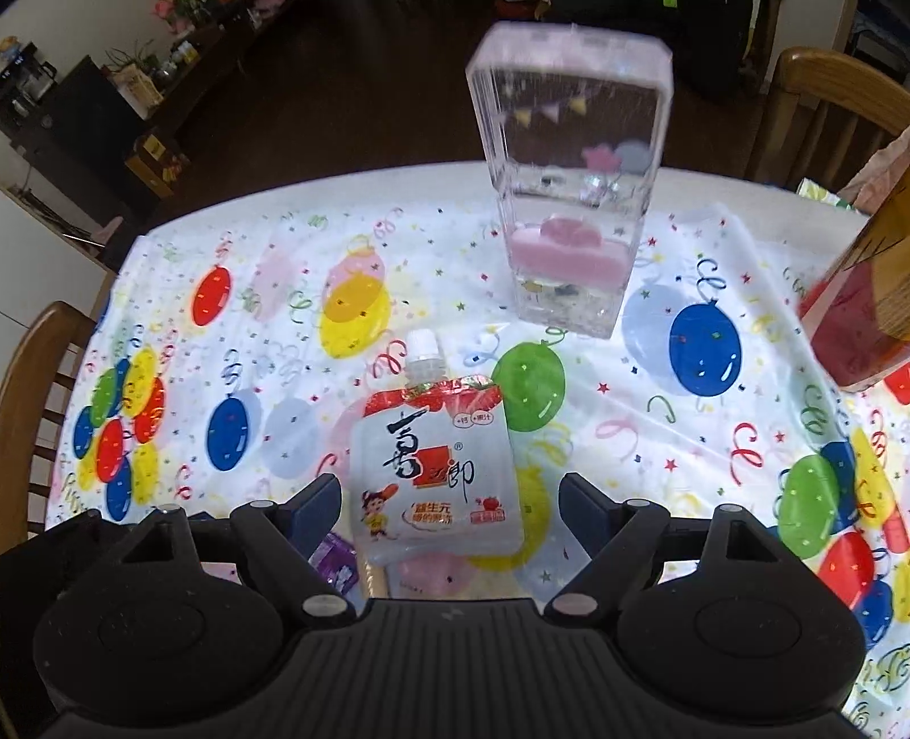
What's the small snack at (434, 483)'s width? (Unit: centimeters) Reply in plain English.
=> I'd say 6.8 cm.
The small snack at (434, 483) is how far from the camera? (Unit: centimeters) Reply in plain English.
=> Close to 16.8 cm.
